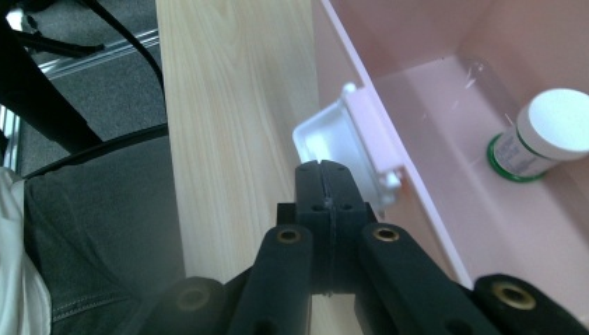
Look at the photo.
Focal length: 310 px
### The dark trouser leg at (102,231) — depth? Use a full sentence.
The camera is separated from the dark trouser leg at (102,231) by 30.4 cm.

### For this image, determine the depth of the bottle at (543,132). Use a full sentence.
The camera depth at the bottle at (543,132) is 16.8 cm.

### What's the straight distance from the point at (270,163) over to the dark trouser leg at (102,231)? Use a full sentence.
The estimated distance from the dark trouser leg at (102,231) to the point at (270,163) is 19.6 cm.

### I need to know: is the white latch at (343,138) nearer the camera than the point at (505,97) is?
yes

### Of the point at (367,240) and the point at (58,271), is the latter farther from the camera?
yes

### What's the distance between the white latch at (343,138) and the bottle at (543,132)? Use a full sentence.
The estimated distance from the bottle at (543,132) to the white latch at (343,138) is 13.2 cm.

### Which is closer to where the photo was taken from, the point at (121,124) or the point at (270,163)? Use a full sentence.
For the point at (121,124) versus the point at (270,163), closer to the camera is the point at (270,163).

